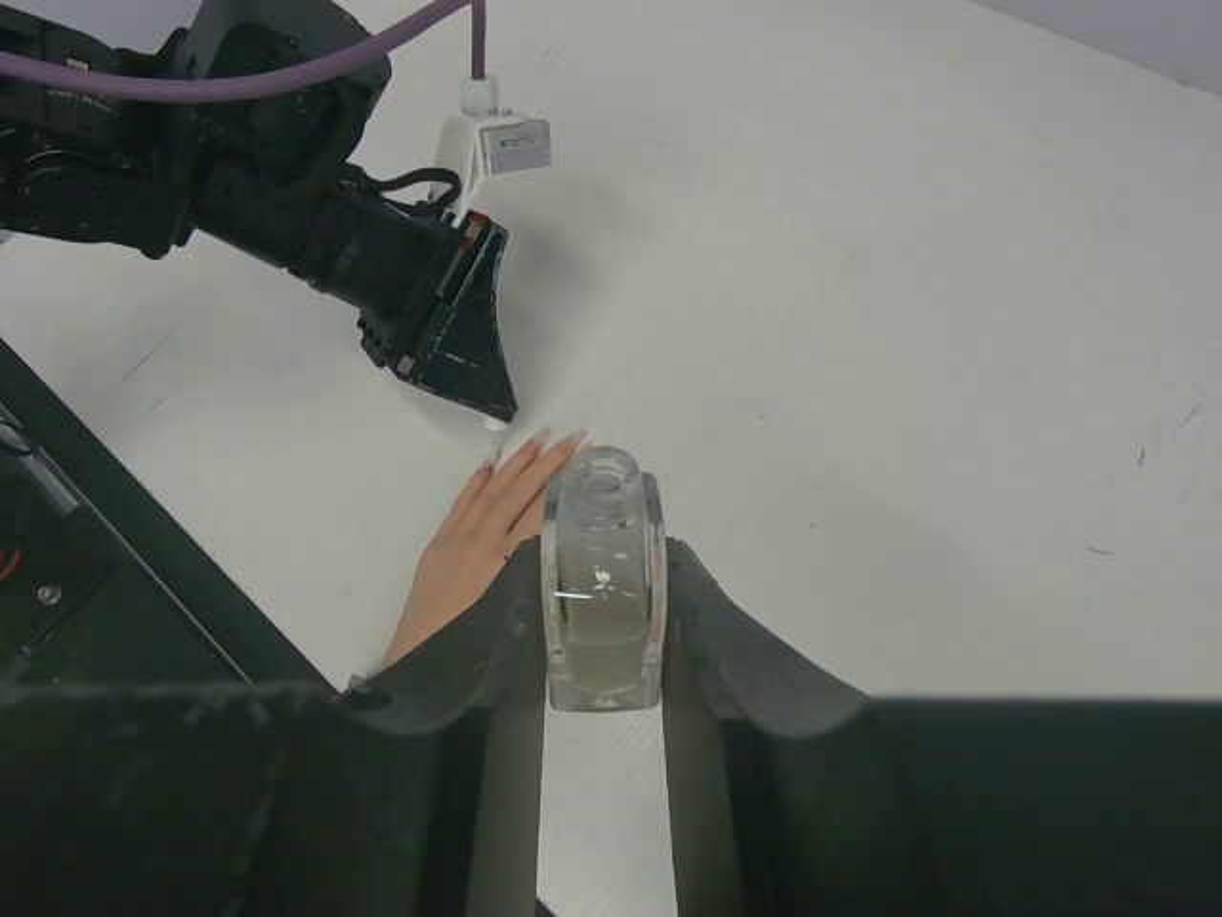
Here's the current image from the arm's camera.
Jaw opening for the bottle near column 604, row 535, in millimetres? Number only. 19
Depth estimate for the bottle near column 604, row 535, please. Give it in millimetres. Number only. 117
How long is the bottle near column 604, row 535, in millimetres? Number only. 44
